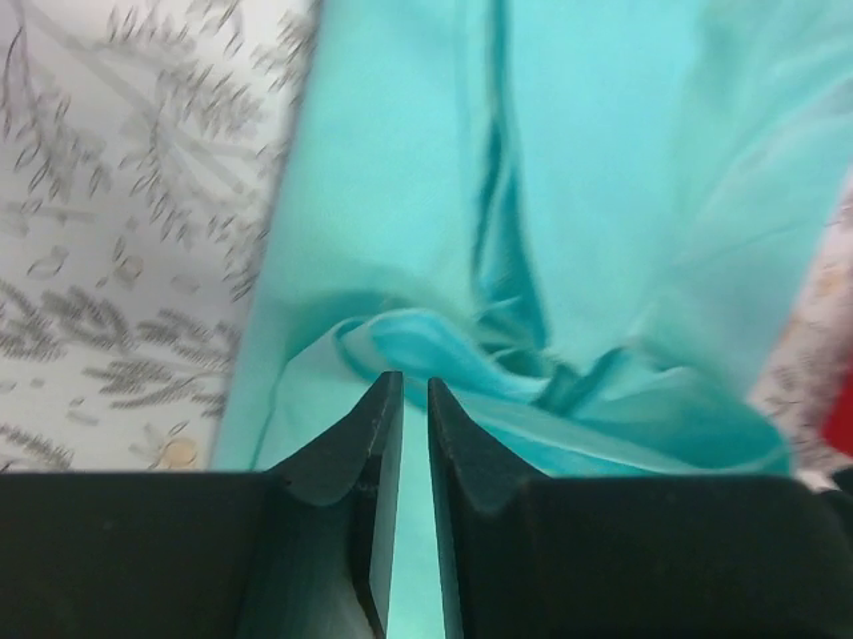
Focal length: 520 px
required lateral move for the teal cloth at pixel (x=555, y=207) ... Right
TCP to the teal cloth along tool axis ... 8 centimeters
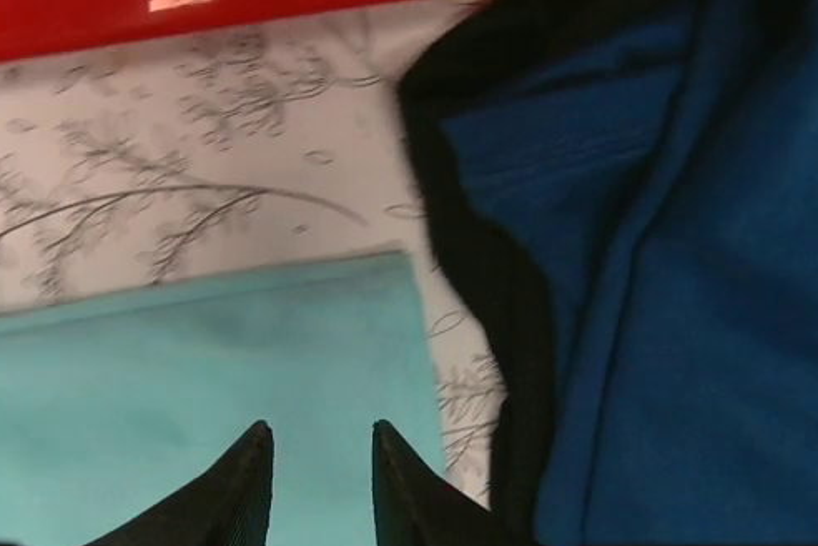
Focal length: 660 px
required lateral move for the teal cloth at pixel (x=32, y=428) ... Left
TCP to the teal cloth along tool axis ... 3 centimeters
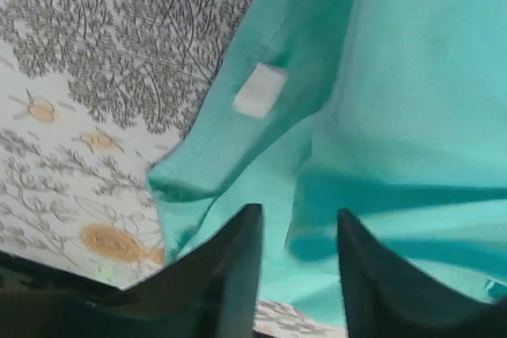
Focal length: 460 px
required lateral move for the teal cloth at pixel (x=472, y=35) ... Right
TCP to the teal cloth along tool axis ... 5 centimeters
